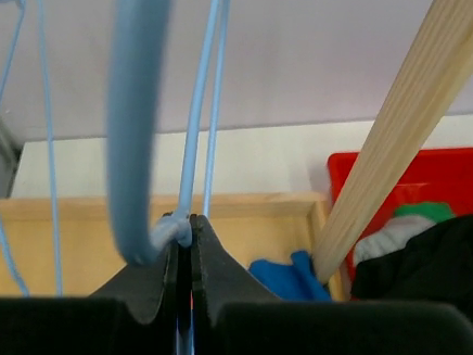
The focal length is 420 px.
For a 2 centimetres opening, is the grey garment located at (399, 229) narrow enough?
no
